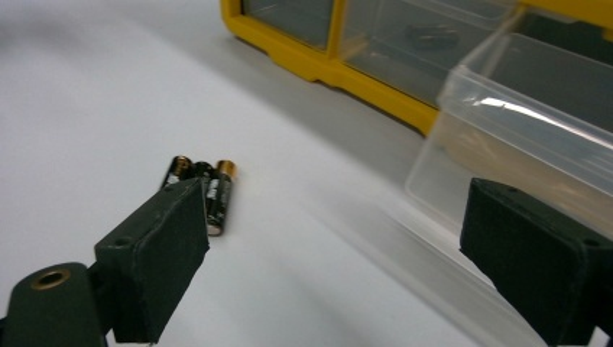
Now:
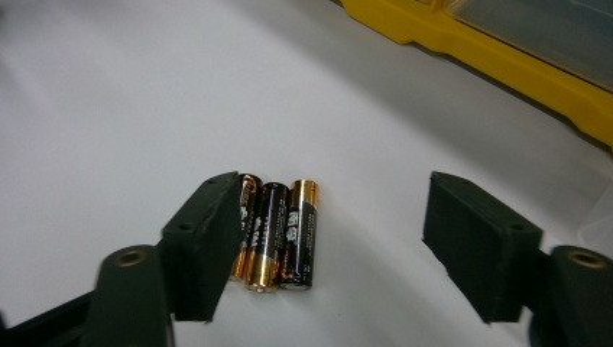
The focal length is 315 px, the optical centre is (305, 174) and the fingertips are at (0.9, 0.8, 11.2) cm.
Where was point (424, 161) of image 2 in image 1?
[318, 154]
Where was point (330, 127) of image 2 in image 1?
[249, 130]
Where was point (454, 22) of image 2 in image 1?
[343, 66]
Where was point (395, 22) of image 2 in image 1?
[304, 66]
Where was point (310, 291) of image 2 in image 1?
[223, 236]
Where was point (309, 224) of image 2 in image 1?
[225, 188]
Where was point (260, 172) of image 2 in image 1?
[192, 156]
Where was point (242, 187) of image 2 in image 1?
[176, 164]
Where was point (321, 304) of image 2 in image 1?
[232, 244]
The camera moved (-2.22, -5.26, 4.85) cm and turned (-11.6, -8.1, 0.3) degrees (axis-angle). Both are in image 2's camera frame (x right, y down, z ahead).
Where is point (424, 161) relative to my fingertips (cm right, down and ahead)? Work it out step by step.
In image 1: (318, 154)
Lens distortion: small
Corrected for the turn = (318, 154) rotated by (11.6, 8.1, -0.3) degrees = (364, 87)
Disparity in y = 87 - 161 = -74 px
Pixels from centre = 87 - 174 = -87 px
Depth = (focal length * move down - pixels from centre * move ahead) / disparity = (315 * (-5.26) - (-87) * 4.85) / (-74) = (-1656.9 - (-421.95)) / (-74) = -1234.95 / (-74) = 16.7 cm
Right of the camera = (x - centre x) * depth / focal length = (424 - 305) * 16.7 / 315 = 6.3 cm
Down from the camera = (y - centre y) * depth / focal length = (161 - 174) * 16.7 / 315 = -0.7 cm
Offset = (right, down, depth) - fingertips = (6.3, -0.7, 16.7) - (0.9, 0.8, 11.2) = (5.4, -1.5, 5.5) cm
Between the fingers? no
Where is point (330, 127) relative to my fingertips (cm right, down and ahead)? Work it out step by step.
In image 1: (249, 130)
Lens distortion: small
Corrected for the turn = (249, 130) rotated by (11.6, 8.1, -0.3) degrees = (292, 63)
Disparity in y = 63 - 127 = -64 px
Pixels from centre = 63 - 174 = -111 px
Depth = (focal length * move down - pixels from centre * move ahead) / disparity = (315 * (-5.26) - (-111) * 4.85) / (-64) = (-1656.9 - (-538.35)) / (-64) = -1118.55 / (-64) = 17.5 cm
Right of the camera = (x - centre x) * depth / focal length = (330 - 305) * 17.5 / 315 = 1.4 cm
Down from the camera = (y - centre y) * depth / focal length = (127 - 174) * 17.5 / 315 = -2.6 cm
Offset = (right, down, depth) - fingertips = (1.4, -2.6, 17.5) - (0.9, 0.8, 11.2) = (0.5, -3.4, 6.3) cm
Between the fingers? no
